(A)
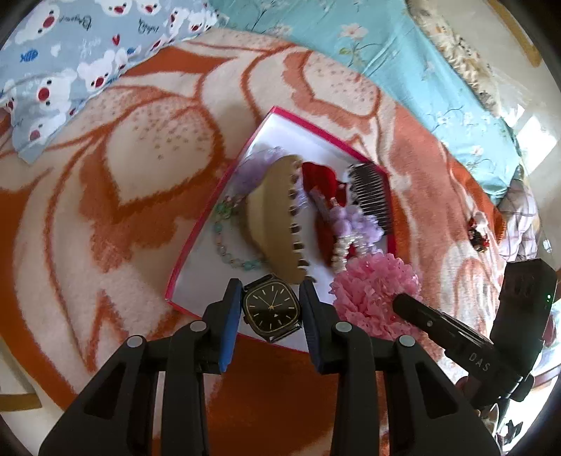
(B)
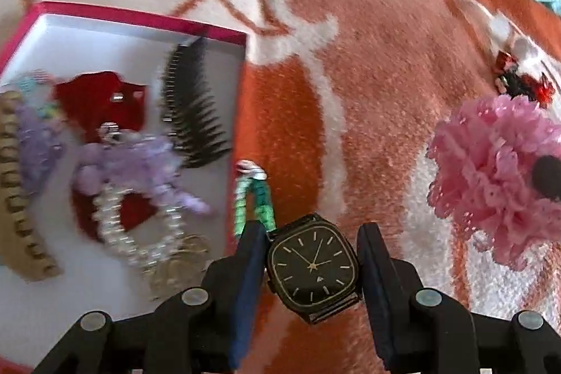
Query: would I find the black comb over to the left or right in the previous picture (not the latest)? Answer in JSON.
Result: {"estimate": "right"}
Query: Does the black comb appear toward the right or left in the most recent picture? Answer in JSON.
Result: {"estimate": "left"}
